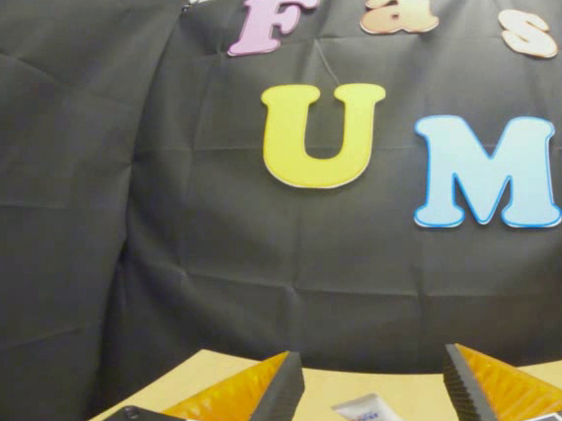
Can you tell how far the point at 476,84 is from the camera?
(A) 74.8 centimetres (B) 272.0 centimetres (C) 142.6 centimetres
A
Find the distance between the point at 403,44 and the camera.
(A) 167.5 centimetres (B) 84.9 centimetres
B
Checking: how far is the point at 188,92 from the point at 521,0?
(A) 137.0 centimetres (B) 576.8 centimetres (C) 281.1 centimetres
A
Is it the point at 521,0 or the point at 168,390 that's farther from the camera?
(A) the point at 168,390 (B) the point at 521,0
B
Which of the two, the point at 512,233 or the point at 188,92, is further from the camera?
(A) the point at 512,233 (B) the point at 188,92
B
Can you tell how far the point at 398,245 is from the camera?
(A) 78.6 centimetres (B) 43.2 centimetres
A
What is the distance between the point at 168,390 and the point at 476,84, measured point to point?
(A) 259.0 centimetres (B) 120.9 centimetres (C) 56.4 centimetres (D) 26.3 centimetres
B
